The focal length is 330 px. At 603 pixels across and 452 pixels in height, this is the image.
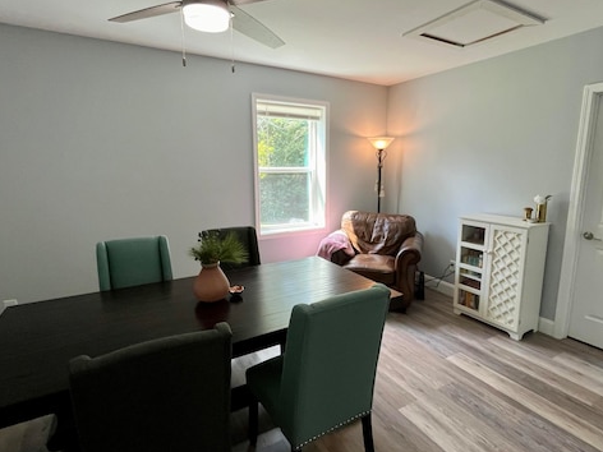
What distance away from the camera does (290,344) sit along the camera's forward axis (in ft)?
4.24

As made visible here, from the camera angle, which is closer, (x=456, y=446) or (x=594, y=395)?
(x=456, y=446)

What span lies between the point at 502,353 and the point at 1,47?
174 inches

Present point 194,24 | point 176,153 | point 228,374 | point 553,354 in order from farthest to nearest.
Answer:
point 176,153 → point 553,354 → point 194,24 → point 228,374

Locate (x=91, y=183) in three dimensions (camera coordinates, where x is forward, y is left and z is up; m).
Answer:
(2.93, 1.76, 0.37)

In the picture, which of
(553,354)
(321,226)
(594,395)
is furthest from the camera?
(321,226)

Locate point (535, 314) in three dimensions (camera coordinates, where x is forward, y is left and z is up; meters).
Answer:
(2.80, -2.09, -0.79)

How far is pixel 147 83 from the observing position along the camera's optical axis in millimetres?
3010

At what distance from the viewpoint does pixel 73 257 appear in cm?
294

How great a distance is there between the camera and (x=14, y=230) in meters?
2.74

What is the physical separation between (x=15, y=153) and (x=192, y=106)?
1.38 meters

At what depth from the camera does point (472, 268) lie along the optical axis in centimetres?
306

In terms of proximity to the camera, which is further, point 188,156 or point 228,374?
point 188,156

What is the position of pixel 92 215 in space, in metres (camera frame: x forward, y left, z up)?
(2.97, 1.77, 0.10)

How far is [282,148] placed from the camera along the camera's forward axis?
12.5 feet

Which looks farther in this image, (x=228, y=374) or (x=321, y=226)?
(x=321, y=226)

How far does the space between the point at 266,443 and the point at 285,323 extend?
2.61ft

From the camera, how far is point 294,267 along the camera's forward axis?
7.50 ft

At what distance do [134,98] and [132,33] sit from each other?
0.52m

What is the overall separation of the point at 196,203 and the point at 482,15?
2.85 metres

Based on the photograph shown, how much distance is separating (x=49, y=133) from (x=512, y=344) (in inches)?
163

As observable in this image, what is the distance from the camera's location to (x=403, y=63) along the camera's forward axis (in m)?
3.26

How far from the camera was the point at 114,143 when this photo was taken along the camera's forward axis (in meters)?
2.96
